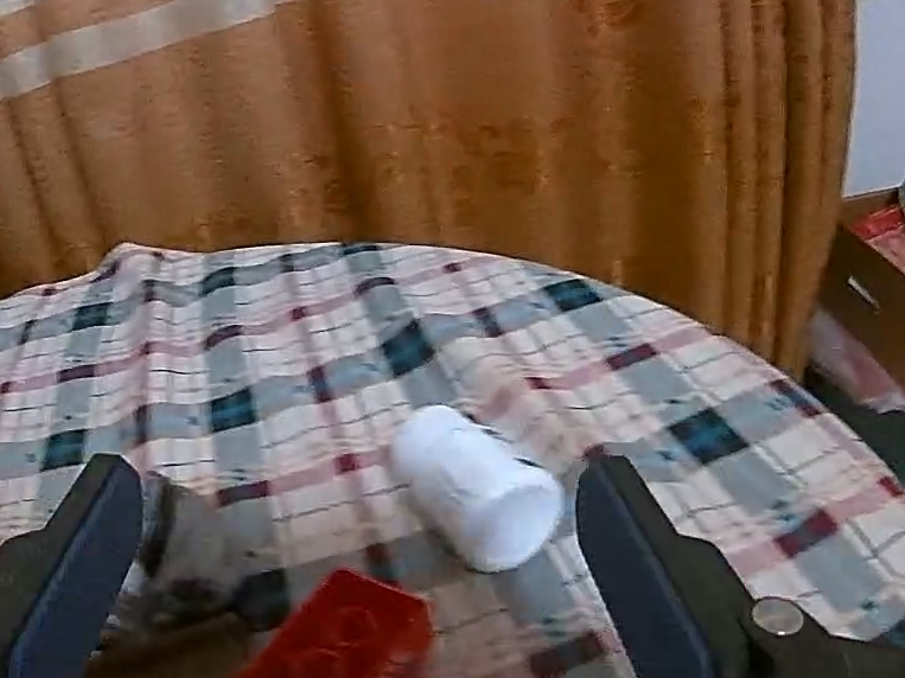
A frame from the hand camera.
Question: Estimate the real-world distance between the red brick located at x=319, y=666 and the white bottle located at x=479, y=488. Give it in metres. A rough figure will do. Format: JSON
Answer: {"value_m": 0.07}

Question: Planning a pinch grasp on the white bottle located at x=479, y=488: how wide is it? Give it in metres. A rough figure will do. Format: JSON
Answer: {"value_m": 0.03}

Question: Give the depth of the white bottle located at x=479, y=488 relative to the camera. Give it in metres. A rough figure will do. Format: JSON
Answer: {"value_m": 0.20}

